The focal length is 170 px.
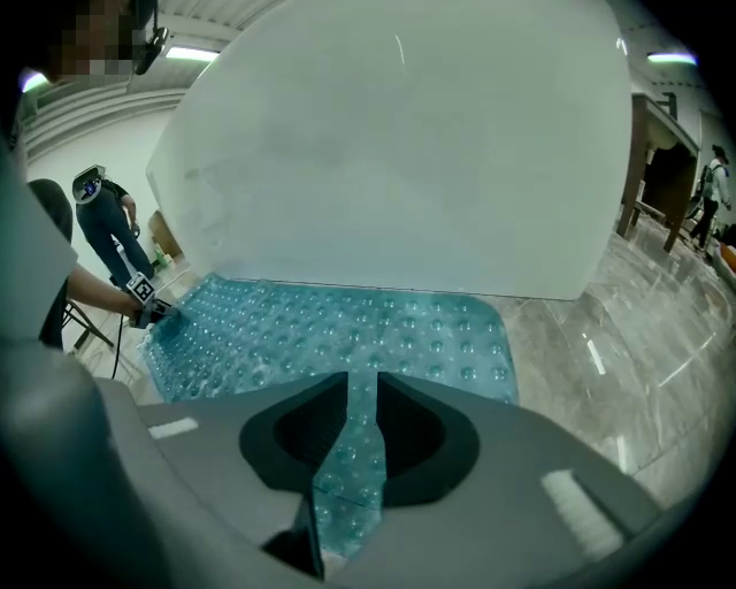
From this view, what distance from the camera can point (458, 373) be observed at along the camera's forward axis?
0.742 feet

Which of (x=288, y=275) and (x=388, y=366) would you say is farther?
(x=288, y=275)

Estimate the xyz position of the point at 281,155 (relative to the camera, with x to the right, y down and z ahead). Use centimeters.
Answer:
(-17.0, -27.3, 28.1)

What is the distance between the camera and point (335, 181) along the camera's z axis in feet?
0.951

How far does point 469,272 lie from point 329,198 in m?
0.315

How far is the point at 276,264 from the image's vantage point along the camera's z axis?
0.477 meters

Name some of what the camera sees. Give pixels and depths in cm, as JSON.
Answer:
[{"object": "mat", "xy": [345, 328], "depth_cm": 32.8}]

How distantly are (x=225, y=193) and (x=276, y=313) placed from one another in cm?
37.3

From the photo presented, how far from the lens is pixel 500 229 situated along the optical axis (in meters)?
0.248

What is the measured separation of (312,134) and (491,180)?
0.314 meters

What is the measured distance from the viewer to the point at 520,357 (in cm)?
21.5

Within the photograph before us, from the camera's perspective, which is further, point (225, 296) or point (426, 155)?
point (225, 296)

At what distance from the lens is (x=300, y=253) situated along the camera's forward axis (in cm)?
42.4

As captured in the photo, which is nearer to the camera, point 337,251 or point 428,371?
point 428,371

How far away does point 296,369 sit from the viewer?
28.1 cm

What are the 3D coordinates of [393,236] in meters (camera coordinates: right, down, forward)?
(0.056, -0.104, 0.325)

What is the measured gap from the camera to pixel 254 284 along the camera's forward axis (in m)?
0.523

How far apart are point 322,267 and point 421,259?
0.783 feet
